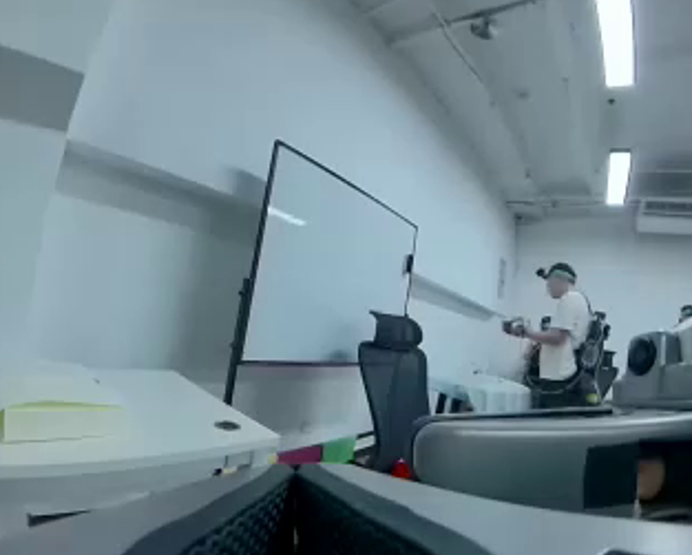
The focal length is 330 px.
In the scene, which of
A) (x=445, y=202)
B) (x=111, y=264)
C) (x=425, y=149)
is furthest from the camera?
(x=445, y=202)

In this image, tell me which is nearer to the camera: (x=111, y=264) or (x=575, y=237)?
(x=111, y=264)

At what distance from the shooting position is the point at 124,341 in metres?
1.08

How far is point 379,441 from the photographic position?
1204mm

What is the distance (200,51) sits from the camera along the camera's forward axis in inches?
44.62

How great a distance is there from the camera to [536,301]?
4.82m

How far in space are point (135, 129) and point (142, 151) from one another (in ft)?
0.27

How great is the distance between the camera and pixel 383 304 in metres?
1.91

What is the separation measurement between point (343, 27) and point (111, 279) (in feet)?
6.53

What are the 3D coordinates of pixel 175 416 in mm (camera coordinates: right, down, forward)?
(-391, 327, 670)

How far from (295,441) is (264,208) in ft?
4.48

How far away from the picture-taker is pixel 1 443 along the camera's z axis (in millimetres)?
312

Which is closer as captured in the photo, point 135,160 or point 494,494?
point 494,494

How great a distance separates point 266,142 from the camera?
1.42 m

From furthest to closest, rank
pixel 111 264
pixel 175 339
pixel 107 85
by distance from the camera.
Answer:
1. pixel 175 339
2. pixel 111 264
3. pixel 107 85

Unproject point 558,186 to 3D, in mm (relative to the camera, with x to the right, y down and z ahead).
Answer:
(2977, -1272, 4350)

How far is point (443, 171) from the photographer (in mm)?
2982

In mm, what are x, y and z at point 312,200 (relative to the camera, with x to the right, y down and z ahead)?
(-140, -340, 1436)

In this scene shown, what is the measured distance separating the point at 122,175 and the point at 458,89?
9.286 feet

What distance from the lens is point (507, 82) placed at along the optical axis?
2730 millimetres

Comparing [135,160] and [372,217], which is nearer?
[135,160]

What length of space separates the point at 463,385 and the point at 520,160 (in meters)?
2.84

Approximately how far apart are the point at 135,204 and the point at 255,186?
50.2 cm
